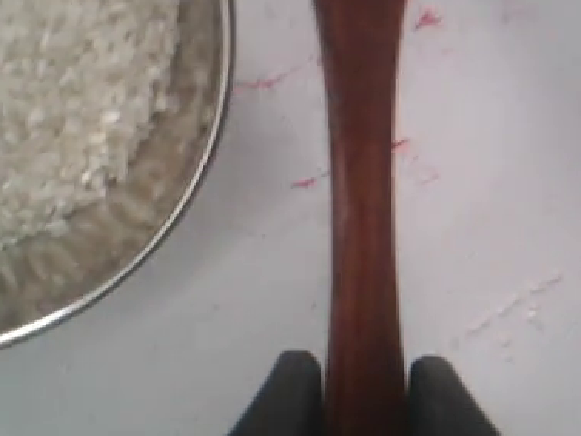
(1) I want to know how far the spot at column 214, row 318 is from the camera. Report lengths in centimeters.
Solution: Roughly 26.0 centimeters from the viewpoint.
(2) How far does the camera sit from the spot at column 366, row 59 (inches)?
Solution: Close to 3.9 inches.
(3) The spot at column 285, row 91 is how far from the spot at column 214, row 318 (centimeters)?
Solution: Close to 7.9 centimeters.
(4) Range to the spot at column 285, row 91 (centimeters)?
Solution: The depth is 24.5 centimeters.
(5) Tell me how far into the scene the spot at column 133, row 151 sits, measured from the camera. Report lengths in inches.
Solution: I'd say 7.8 inches.
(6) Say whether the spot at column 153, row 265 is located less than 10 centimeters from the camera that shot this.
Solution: No.
